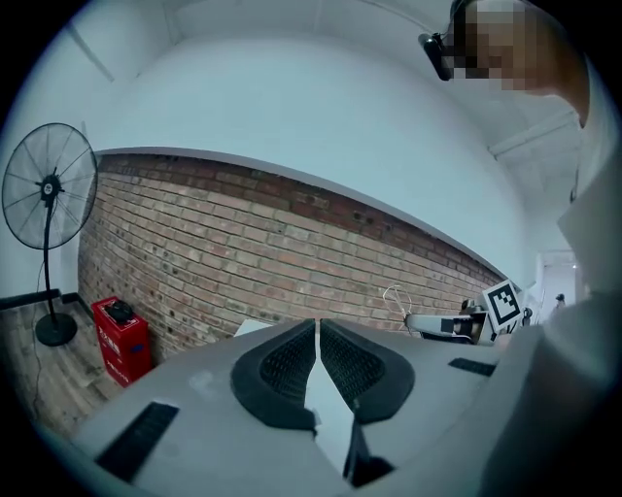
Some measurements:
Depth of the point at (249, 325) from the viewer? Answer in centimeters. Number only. 58.9
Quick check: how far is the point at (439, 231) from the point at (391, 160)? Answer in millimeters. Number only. 460
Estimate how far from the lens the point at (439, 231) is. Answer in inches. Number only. 25.7
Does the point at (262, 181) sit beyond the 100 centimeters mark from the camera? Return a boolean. False
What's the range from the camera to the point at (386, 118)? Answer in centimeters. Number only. 61.2
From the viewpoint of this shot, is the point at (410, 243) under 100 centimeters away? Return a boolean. True
